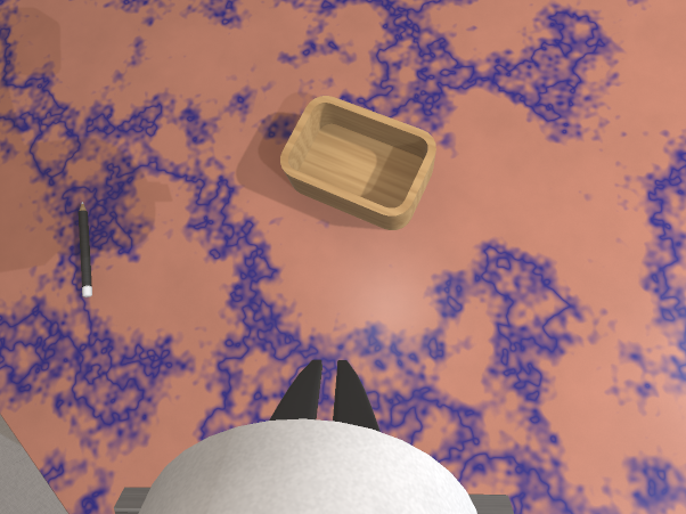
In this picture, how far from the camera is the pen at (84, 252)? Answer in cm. 40.1 centimeters
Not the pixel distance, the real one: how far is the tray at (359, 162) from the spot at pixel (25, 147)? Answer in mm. 318 millimeters
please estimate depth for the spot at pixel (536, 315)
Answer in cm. 35.0 centimeters
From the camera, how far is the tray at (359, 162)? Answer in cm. 39.4 centimeters
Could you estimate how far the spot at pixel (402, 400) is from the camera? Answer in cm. 34.7 centimeters
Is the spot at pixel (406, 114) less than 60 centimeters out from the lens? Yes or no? Yes
